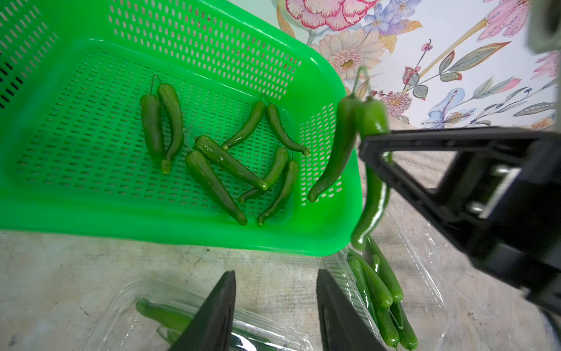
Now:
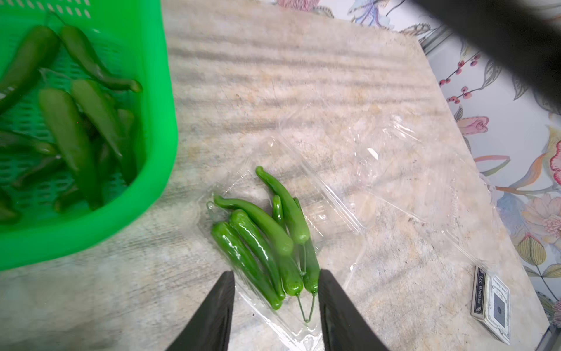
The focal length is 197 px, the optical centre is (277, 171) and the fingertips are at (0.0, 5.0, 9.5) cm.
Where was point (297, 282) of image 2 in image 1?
[395, 334]
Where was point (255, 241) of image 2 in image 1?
[363, 286]
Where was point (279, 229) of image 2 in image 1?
[382, 283]
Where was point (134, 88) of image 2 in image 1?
[307, 153]
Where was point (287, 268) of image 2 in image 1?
[386, 319]
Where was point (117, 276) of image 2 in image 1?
[271, 280]
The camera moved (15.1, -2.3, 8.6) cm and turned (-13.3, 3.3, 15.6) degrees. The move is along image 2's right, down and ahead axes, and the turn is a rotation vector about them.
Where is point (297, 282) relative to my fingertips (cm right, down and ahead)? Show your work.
In image 1: (395, 334)
Lens distortion: small
With the camera's turn undone = (395, 334) rotated by (13.3, -3.3, -15.6) degrees = (394, 236)
Disparity in x = 394 − 297 = 97 px
Pixels from centre = 394 − 277 = 117 px
Depth = (focal length × move right − pixels from centre × move ahead) / disparity = (197 × 15.1 − 117 × 8.6) / 97 = (2974.7 − 1006.2) / 97 = 1968.5 / 97 = 20.3 cm
Right of the camera ≈ 2.0 cm
Down from the camera ≈ 10.8 cm
From the fingertips = (right, down, depth) − fingertips = (2.0, 10.8, 20.3) − (0.0, 5.0, 9.5) = (2.0, 5.8, 10.8) cm
Between the fingers? no
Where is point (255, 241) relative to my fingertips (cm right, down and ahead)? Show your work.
In image 1: (363, 286)
Lens distortion: small
With the camera's turn undone = (363, 286) rotated by (13.3, -3.3, -15.6) degrees = (362, 208)
Disparity in x = 362 − 255 = 107 px
Pixels from centre = 362 − 277 = 85 px
Depth = (focal length × move right − pixels from centre × move ahead) / disparity = (197 × 15.1 − 85 × 8.6) / 107 = (2974.7 − 731) / 107 = 2243.7 / 107 = 21.0 cm
Right of the camera ≈ -2.4 cm
Down from the camera ≈ 7.0 cm
From the fingertips = (right, down, depth) − fingertips = (-2.4, 7.0, 21.0) − (0.0, 5.0, 9.5) = (-2.4, 2.0, 11.5) cm
Between the fingers? no
